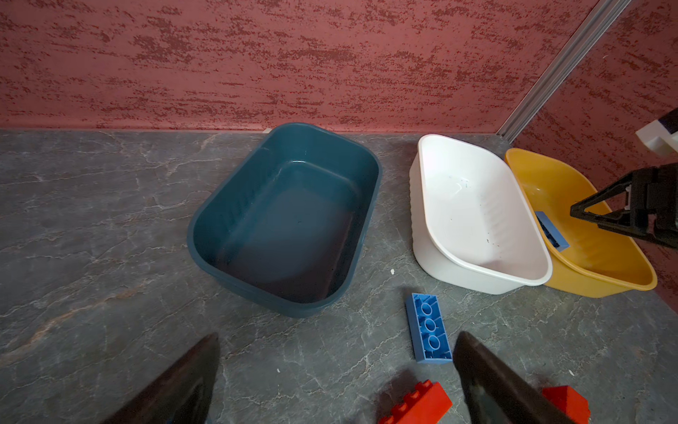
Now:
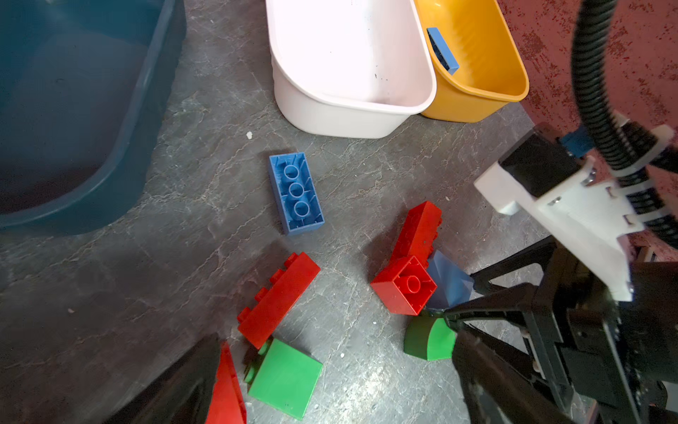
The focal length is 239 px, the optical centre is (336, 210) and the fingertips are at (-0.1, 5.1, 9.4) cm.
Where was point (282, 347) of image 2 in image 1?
out of view
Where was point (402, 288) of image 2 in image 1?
out of view
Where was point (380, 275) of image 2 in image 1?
out of view
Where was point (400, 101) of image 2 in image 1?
[515, 268]
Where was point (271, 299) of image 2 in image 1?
[413, 417]
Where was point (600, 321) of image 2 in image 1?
out of view
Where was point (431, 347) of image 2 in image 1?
out of view
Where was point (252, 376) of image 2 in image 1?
out of view
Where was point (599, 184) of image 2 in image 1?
out of view
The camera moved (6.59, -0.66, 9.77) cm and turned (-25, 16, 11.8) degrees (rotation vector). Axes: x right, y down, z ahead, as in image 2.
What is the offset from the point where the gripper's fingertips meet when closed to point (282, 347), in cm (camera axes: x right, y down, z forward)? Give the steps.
Same point in image 1: out of view, so can't triangulate
Estimated depth: about 15.7 cm
Right of the camera: about -3.6 cm
Down from the camera: about 8.4 cm
From the fingertips = (right, down, depth) - fingertips = (-3.6, 8.4, 15.7) - (-0.1, 5.1, 9.4) = (-3.5, 3.3, 6.3) cm
Between the fingers? no
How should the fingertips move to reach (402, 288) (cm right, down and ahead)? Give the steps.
Same point in image 1: out of view, so can't triangulate
Estimated depth: about 19.4 cm
Right of the camera: about 5.4 cm
Down from the camera: about 6.0 cm
From the fingertips = (right, down, depth) - fingertips = (5.4, 6.0, 19.4) - (-0.1, 5.1, 9.4) = (5.5, 0.9, 10.0) cm
Between the fingers? no
